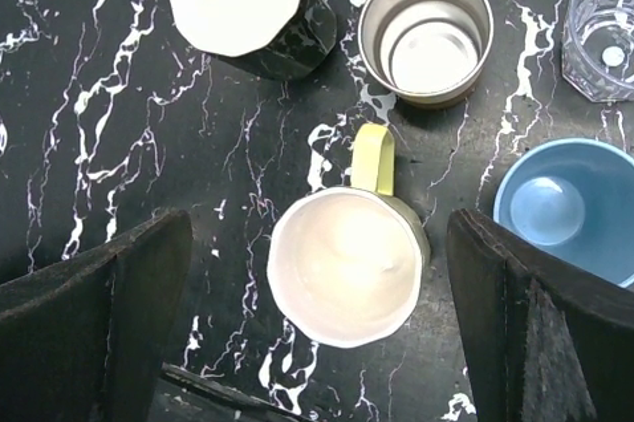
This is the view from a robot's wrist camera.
remaining TCP advance to the black mug (m) ... 0.174
distance, fingertips to the blue cup @ 577,198 (m) ... 0.254
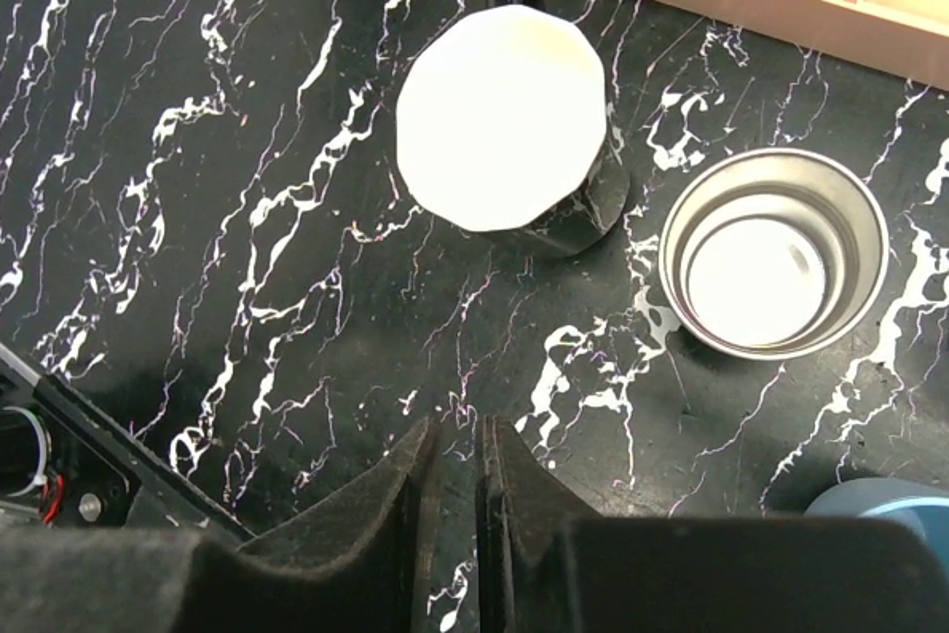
remaining TCP advance to the peach organizer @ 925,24 (m) ... 0.173
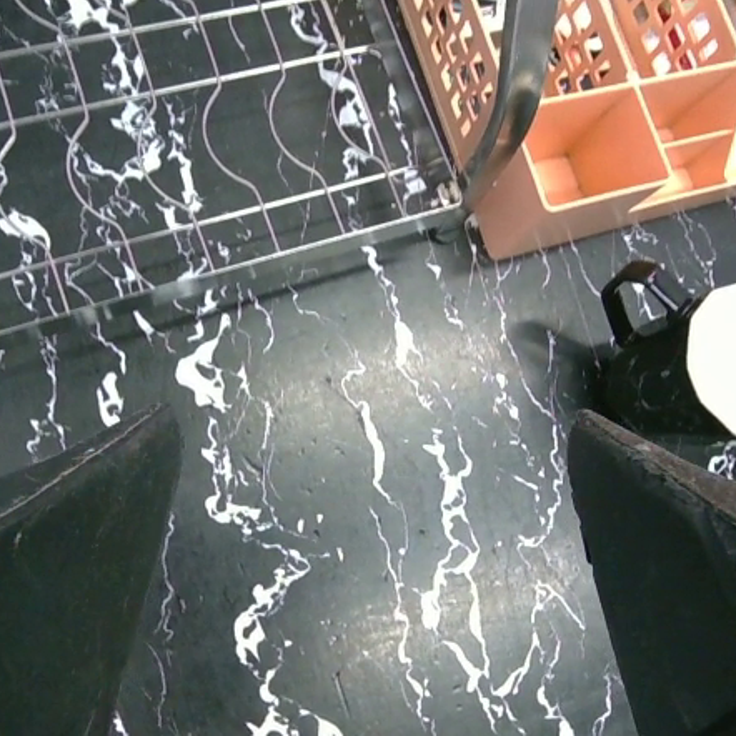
remaining TCP advance to the peach organizer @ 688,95 (m) ... 0.310
